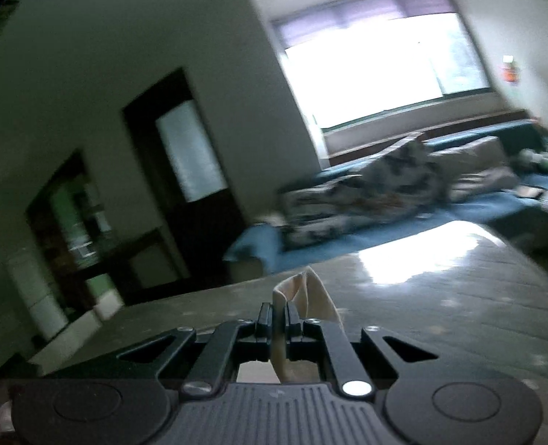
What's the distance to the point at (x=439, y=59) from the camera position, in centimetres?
It's 197.1 centimetres away.
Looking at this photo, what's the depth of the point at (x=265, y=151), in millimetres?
Estimated at 2065 millimetres.
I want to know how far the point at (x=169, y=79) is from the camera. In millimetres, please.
2035 millimetres or so.
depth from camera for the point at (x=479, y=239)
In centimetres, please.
42.8 centimetres, roughly.
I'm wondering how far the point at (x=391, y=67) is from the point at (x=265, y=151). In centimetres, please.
The distance is about 154.8 centimetres.
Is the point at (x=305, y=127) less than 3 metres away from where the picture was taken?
yep
